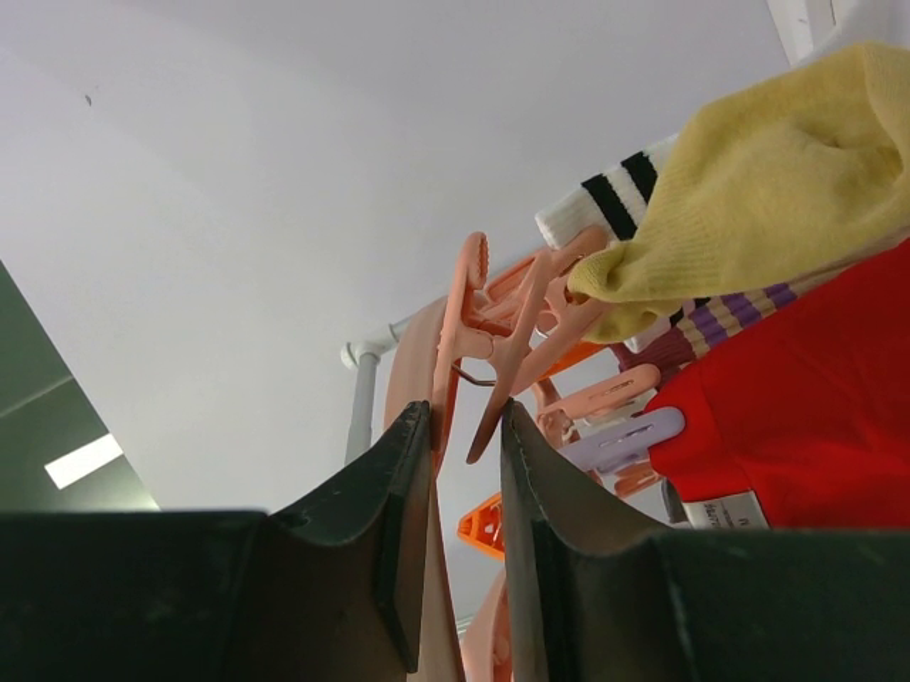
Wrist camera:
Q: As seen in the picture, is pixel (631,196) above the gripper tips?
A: yes
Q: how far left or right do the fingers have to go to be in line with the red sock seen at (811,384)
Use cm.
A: 16.7 cm to the right
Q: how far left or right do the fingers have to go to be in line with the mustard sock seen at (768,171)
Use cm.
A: 9.2 cm to the right
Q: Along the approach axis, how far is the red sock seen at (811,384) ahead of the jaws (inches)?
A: roughly 3.0 in
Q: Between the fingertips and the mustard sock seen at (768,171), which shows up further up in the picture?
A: the mustard sock seen at (768,171)
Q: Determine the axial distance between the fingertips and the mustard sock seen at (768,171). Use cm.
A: roughly 6.7 cm
